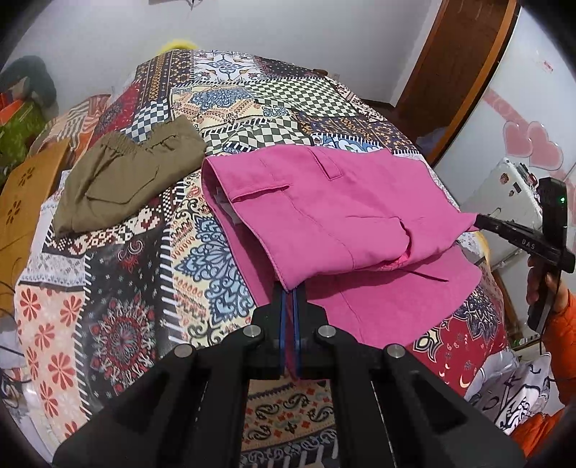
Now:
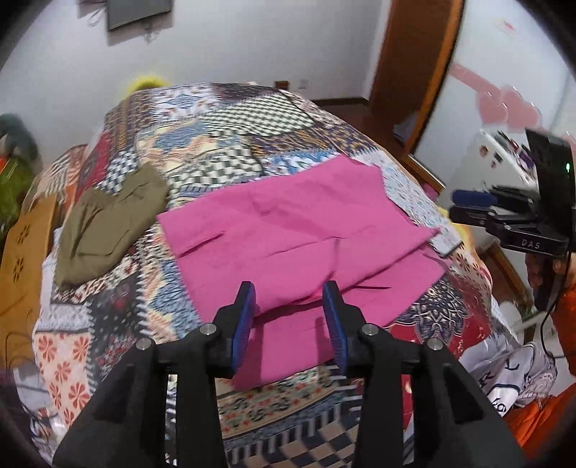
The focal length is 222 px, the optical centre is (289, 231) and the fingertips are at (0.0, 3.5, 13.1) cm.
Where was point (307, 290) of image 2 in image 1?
[393, 252]
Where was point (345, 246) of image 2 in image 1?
[409, 228]
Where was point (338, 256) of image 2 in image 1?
[410, 233]
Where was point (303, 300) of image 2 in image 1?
[383, 265]
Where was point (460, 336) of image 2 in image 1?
[493, 339]
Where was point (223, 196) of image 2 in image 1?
[287, 151]
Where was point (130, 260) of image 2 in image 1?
[150, 213]
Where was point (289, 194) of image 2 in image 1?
[352, 167]
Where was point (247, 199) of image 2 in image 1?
[312, 161]
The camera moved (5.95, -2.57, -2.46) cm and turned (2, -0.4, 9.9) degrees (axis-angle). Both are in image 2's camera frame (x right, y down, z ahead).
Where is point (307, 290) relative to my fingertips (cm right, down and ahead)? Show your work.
In image 1: (393, 252)
Lens distortion: too large to triangulate
Estimated depth: about 15.8 cm
Right of the camera = (x - centre x) * depth / focal length = (307 - 289) * 15.8 / 222 = 1.3 cm
Down from the camera = (y - centre y) * depth / focal length = (290 - 231) * 15.8 / 222 = 4.2 cm
From the fingertips = (right, down, depth) - fingertips = (1.3, 4.2, 15.8) - (0.0, 3.5, 13.1) = (1.3, 0.7, 2.7) cm
Between the fingers? no
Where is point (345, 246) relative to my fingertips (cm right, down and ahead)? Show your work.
In image 1: (409, 228)
Lens distortion: too large to triangulate
Estimated depth: about 20.6 cm
Right of the camera: about 5.4 cm
Down from the camera: about 1.4 cm
From the fingertips = (right, down, depth) - fingertips = (5.4, 1.4, 20.6) - (0.0, 3.5, 13.1) = (5.4, -2.1, 7.5) cm
Between the fingers? no
